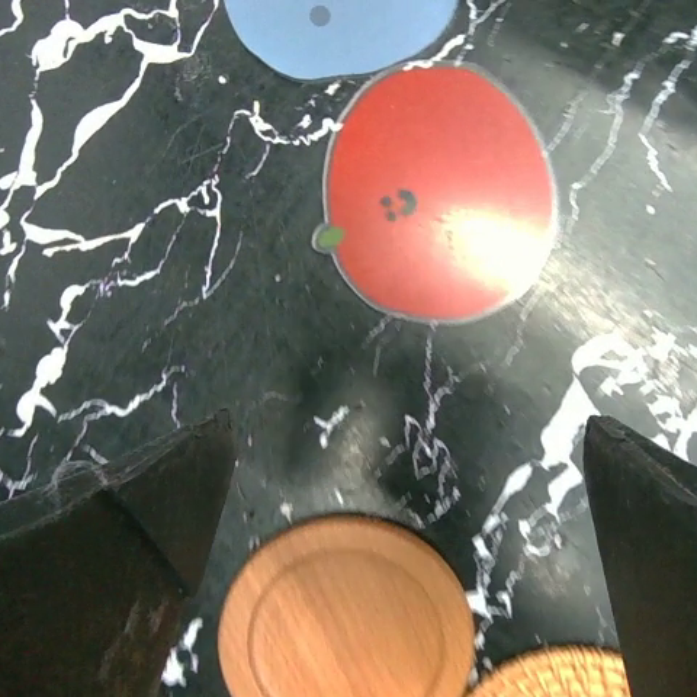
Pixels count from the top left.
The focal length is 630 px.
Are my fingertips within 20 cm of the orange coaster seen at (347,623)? Yep
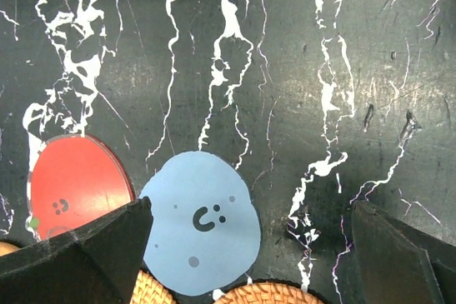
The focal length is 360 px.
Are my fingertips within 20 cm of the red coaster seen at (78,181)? Yep
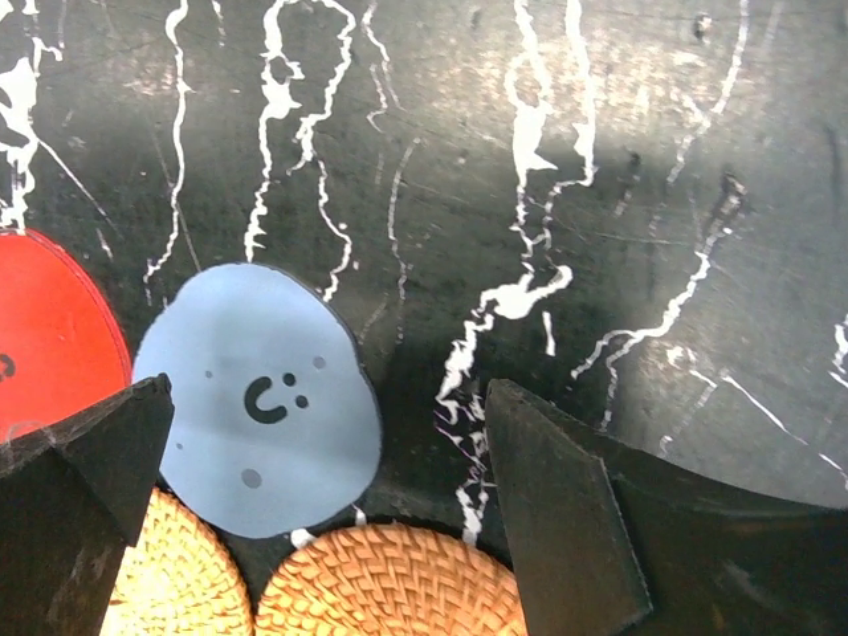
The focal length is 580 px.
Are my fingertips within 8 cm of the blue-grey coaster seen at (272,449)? Yep
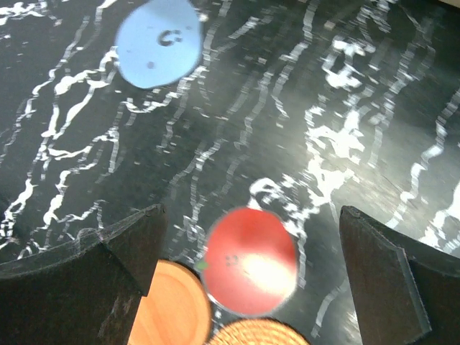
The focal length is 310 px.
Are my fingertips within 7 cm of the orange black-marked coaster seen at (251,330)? Nope
